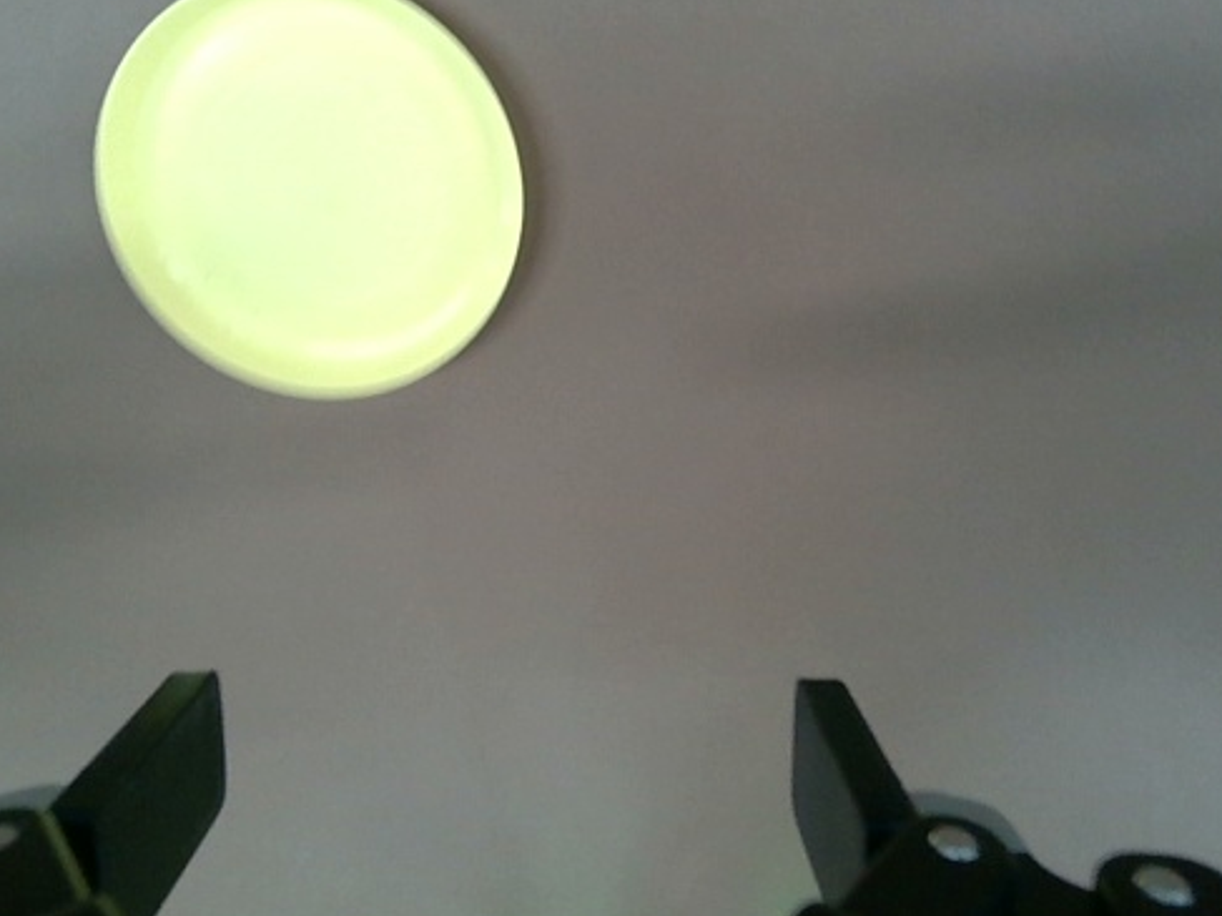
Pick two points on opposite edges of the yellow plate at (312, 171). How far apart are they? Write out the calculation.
True size ≈ 18.6 cm
Edge pixels: (96, 181), (520, 181)
Size in the image = 520 − 96 = 424 px
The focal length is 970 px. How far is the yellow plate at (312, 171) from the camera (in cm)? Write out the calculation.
Depth = focal length × true size ÷ size in the image = 970 × 18.6 ÷ 424 = 42.6 cm
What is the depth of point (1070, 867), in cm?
56.5
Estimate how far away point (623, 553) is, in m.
0.500
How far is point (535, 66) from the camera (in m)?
0.415
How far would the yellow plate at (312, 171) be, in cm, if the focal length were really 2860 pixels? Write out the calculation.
Depth = focal length × true size ÷ size in the image = 2860 × 18.6 ÷ 424 = 125.5 cm
